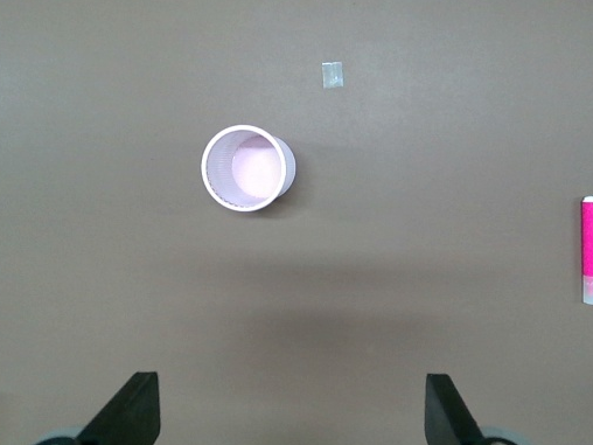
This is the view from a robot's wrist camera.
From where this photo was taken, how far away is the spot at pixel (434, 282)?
0.554 meters
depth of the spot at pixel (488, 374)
0.563 meters
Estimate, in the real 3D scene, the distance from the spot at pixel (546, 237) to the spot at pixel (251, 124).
0.383 meters
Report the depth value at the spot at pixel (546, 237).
0.528 meters
